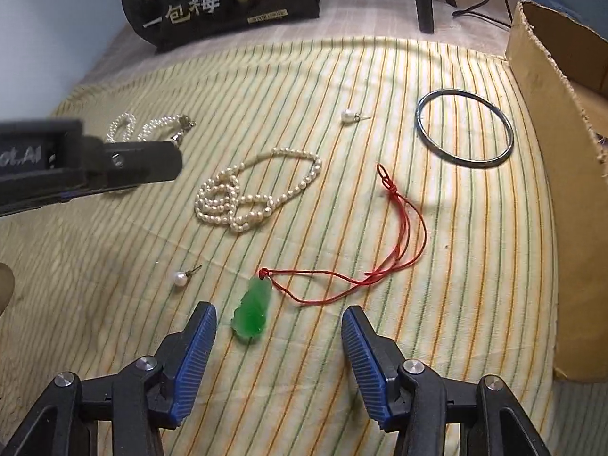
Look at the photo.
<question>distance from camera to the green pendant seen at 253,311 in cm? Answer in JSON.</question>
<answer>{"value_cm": 13.5}</answer>
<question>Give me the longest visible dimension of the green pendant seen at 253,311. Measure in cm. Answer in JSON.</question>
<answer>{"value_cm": 3.2}</answer>
